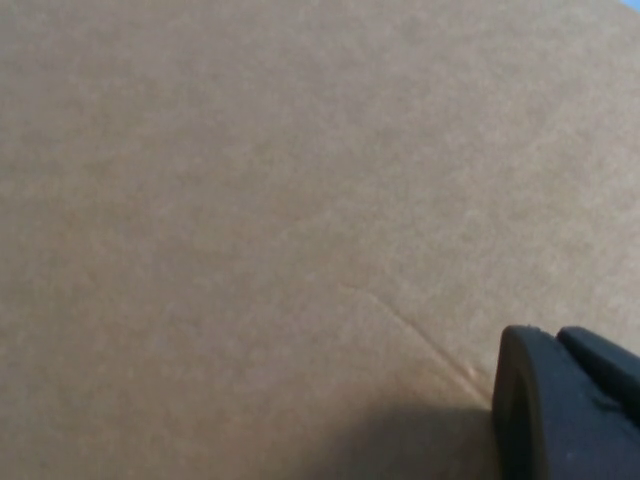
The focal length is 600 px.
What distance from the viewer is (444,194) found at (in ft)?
0.50

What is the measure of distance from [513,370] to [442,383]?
2.1 centimetres

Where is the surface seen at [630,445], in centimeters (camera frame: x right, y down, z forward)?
(4.0, 2.5, 7.7)

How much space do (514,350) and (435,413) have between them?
0.02m

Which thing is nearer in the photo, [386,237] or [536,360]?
[536,360]

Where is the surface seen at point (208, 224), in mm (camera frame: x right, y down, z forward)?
(-25, -6, 142)

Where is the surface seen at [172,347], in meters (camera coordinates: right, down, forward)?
(-0.029, 0.020, 0.125)

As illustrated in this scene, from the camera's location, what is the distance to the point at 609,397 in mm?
91

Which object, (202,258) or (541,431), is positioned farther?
(202,258)

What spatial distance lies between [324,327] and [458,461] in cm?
3.7

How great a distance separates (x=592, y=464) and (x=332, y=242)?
80 millimetres

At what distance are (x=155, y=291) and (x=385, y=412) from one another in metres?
0.06

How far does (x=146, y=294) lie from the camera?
13.1cm

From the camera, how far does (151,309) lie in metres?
0.13

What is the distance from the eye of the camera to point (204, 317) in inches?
5.08

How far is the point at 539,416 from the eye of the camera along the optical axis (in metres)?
0.09

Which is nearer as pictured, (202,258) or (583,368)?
(583,368)

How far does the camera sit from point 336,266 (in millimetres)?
138

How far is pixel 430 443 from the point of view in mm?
118

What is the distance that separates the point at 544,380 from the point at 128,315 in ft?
0.27

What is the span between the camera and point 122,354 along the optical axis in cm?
12.3
